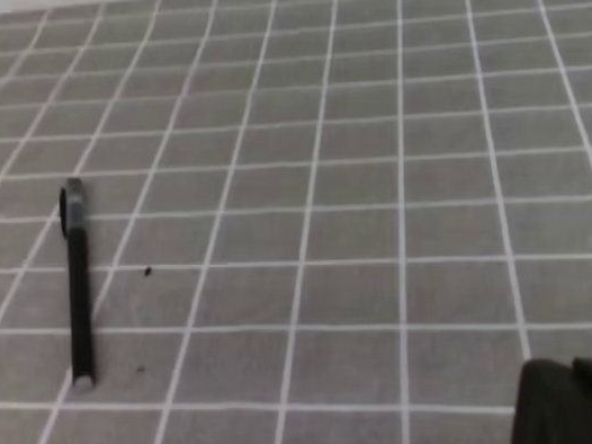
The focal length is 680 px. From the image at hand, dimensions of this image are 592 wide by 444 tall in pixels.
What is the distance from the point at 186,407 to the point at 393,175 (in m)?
0.172

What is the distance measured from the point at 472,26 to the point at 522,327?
0.254 metres

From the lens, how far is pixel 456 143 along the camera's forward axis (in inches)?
15.54

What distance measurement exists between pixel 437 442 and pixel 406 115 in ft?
0.703

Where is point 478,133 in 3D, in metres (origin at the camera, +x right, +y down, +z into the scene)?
(0.105, -0.051, 0.398)

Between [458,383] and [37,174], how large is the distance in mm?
294

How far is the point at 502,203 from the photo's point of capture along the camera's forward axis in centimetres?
35.6

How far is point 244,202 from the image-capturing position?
39.0cm

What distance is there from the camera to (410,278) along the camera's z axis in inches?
12.99

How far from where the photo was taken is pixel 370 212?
0.367 metres

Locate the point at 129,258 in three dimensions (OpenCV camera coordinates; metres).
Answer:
(-0.090, 0.020, 0.371)

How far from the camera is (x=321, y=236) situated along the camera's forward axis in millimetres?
360

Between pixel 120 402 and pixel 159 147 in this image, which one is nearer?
pixel 120 402

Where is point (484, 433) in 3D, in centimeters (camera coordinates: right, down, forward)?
(7.4, 8.2, 26.9)

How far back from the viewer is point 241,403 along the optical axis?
29.5 centimetres

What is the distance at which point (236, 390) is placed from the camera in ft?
0.986

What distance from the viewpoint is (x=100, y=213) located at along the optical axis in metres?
0.401

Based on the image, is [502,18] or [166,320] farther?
[502,18]

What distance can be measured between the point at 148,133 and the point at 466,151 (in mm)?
204

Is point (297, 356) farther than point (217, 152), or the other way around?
point (217, 152)

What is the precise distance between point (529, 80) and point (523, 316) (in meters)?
0.181
